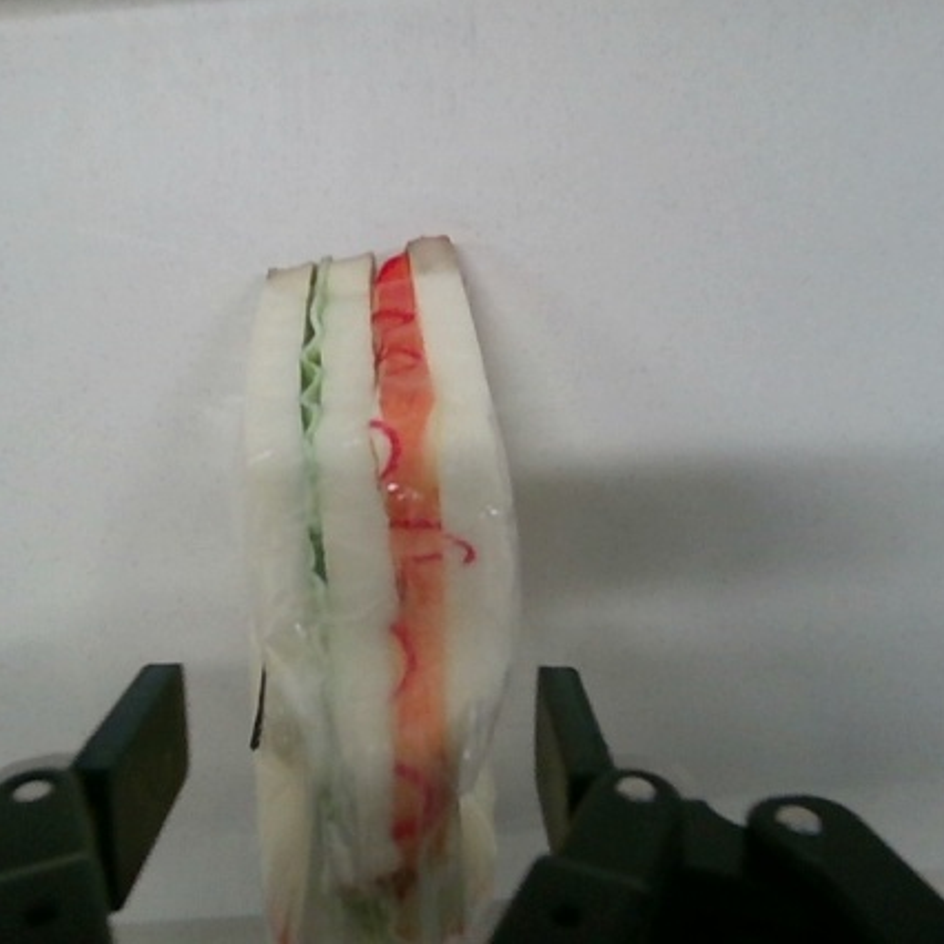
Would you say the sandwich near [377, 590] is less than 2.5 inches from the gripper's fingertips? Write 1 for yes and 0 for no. 1
